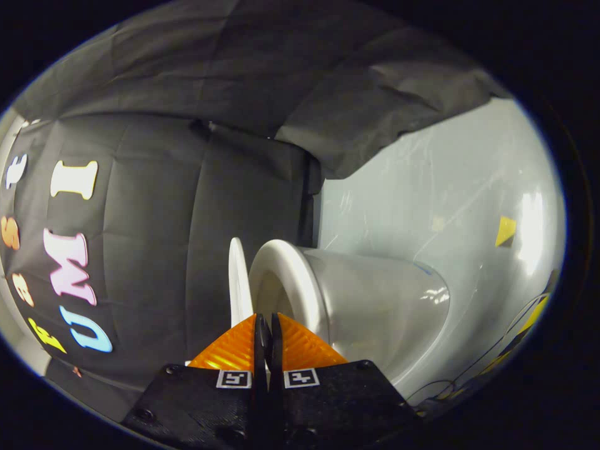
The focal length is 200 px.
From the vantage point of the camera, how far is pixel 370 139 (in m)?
0.604

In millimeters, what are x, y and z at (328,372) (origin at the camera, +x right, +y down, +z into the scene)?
(14, 66, 61)

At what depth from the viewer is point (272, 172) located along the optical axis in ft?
2.475

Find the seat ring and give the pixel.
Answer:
[294,281]

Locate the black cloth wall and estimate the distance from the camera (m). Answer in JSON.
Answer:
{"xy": [163, 237], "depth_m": 0.573}

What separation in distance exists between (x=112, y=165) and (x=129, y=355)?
0.973 metres

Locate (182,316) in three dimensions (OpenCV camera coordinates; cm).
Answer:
(-43.2, 40.0, 60.9)

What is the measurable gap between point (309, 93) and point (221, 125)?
14.39 inches

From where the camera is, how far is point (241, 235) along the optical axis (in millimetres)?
695

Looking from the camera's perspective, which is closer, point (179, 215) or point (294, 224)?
point (179, 215)

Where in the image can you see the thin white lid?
[238,281]

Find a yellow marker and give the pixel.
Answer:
[505,230]

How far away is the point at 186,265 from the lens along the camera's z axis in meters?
0.610

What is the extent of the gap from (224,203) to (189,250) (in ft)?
0.740

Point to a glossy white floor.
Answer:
(444, 181)

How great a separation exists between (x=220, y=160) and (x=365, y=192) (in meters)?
0.515

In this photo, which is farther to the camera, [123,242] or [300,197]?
[300,197]

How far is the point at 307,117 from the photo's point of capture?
2.033ft

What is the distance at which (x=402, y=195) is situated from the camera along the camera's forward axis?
510 mm

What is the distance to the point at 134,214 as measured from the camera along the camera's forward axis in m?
0.525

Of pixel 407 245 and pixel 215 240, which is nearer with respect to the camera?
pixel 407 245

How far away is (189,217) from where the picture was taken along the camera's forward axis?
0.611 meters
